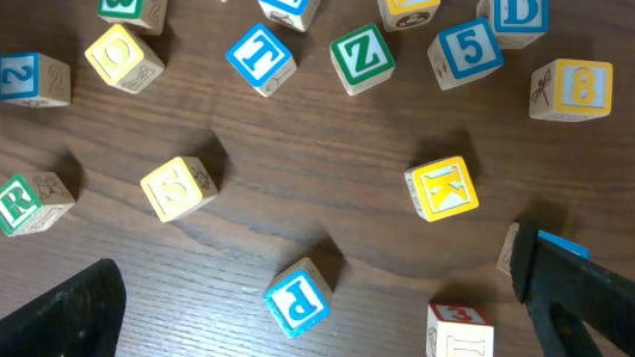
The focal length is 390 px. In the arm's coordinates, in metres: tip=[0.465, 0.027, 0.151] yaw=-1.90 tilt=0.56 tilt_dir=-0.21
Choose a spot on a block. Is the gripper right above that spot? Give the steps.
Block: at (571, 84)
Going straight down, the gripper lands at: (327, 226)
Gap right in the image ~ 0.137 m
Gap up in the image ~ 0.082 m
Image right, in the arm's axes = (cos(yaw), sin(yaw)) = (cos(-1.90), sin(-1.90)) = (-0.323, -0.946)
Image up, in the arm's axes = (-sin(yaw), cos(yaw)) = (0.946, -0.323)
Move = gap right * image right + gap up * image up = 0.137 * (-0.323, -0.946) + 0.082 * (0.946, -0.323) = (0.033, -0.156) m
New position = tip + move = (0.465, 0.027) + (0.033, -0.156) = (0.498, -0.129) m
Distance to move = sqrt(0.033**2 + (-0.156)**2) = 0.159 m
Lined up (within 0.02 m)? 0.159 >= 0.02, so no
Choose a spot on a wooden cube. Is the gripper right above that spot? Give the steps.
Wooden cube: at (32, 77)
Going straight down, the gripper lands at: (327, 226)
Gap right in the image ~ -0.186 m
Gap up in the image ~ 0.093 m
Image right, in the arm's axes = (cos(yaw), sin(yaw)) = (cos(-1.90), sin(-1.90)) = (-0.323, -0.946)
Image up, in the arm's axes = (-sin(yaw), cos(yaw)) = (0.946, -0.323)
Move = gap right * image right + gap up * image up = -0.186 * (-0.323, -0.946) + 0.093 * (0.946, -0.323) = (0.148, 0.146) m
New position = tip + move = (0.465, 0.027) + (0.148, 0.146) = (0.613, 0.173) m
Distance to move = sqrt(0.148**2 + 0.146**2) = 0.208 m
Lined up (within 0.02 m)? 0.208 >= 0.02, so no
